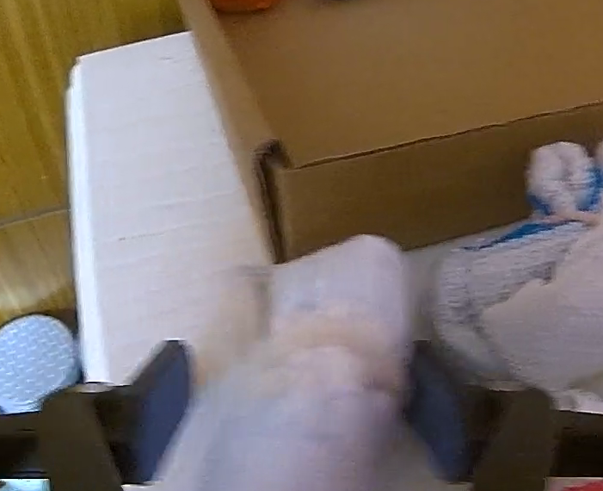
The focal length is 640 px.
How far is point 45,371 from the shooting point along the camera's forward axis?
479 mm

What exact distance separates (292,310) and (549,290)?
0.201ft

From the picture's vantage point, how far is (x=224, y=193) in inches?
8.79

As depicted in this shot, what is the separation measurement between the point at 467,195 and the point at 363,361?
0.251 feet

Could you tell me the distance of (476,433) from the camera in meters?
0.092

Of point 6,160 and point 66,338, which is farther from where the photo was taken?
point 66,338

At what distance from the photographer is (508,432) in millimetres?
86

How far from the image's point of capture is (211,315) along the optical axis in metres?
0.188

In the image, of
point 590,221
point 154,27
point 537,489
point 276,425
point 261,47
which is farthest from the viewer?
point 154,27

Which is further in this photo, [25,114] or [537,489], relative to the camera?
[25,114]

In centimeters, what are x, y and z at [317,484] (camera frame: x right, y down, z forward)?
(0.3, 4.3, 11.0)

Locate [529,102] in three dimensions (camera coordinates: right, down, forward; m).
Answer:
(0.091, -0.056, 0.241)

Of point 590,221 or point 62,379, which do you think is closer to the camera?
point 590,221

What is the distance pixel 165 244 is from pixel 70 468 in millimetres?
137

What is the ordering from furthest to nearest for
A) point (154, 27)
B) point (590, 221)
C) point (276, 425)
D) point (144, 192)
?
point (154, 27), point (144, 192), point (590, 221), point (276, 425)

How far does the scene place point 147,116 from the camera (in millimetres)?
257

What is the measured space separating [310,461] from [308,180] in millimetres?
74

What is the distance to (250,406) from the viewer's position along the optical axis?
0.394 feet

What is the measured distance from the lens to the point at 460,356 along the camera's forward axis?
6.31 inches

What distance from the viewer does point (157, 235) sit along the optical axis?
212 mm

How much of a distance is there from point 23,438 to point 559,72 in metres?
0.249

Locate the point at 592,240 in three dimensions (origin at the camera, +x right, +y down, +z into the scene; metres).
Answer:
(0.071, -0.001, 0.147)

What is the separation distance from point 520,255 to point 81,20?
1.023 ft
